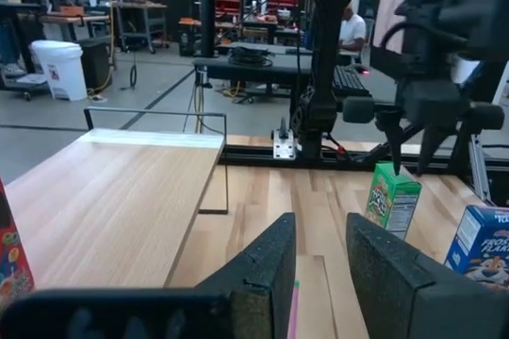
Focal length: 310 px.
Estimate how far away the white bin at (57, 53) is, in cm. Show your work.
Actual span ≈ 59.7 cm
Edge pixels: (56, 41), (62, 98)
Apparent span = √((62 - 56)² + (98 - 41)²) = 57 px
Distance from the camera = focal length · actual span / apparent span = 310 · 59.7 / 57 = 324.7 cm
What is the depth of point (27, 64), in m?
3.496
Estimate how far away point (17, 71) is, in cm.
349.3
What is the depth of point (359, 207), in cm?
57.9
